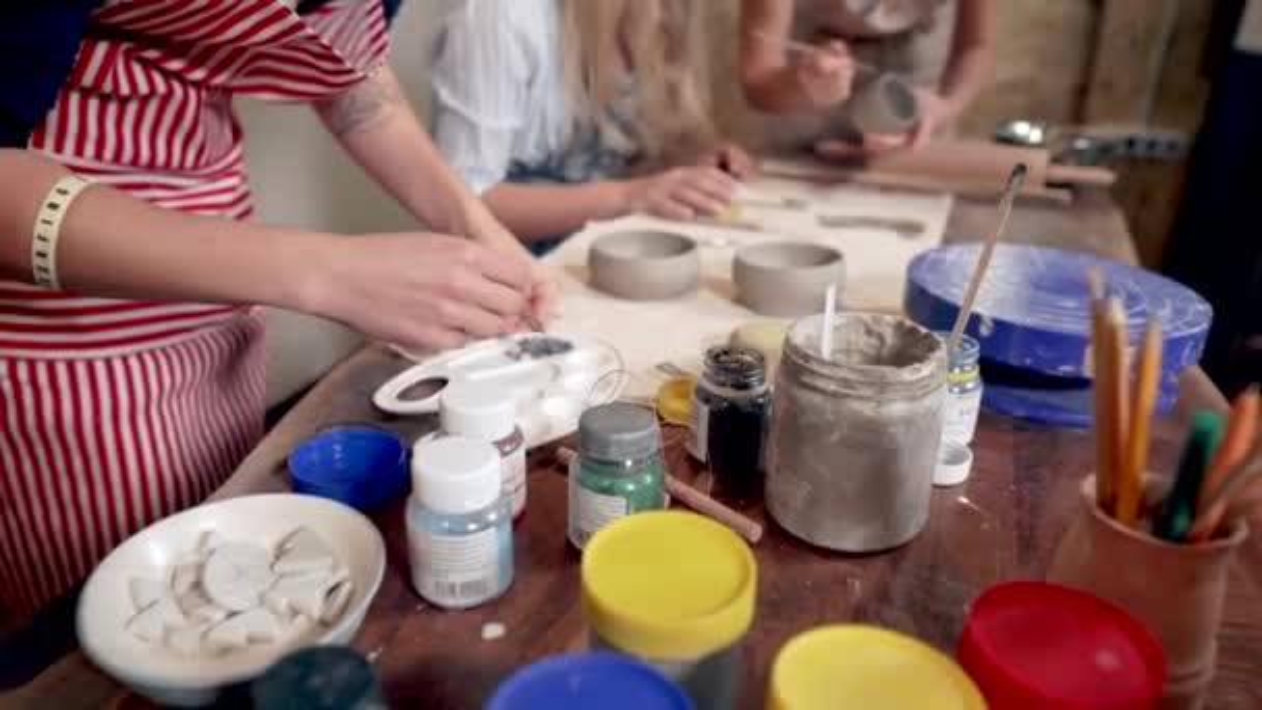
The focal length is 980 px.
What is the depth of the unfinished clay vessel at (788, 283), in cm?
103.6
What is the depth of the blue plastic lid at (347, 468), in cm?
71.2
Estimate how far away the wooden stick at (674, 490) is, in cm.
68.8
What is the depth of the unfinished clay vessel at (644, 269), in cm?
107.8
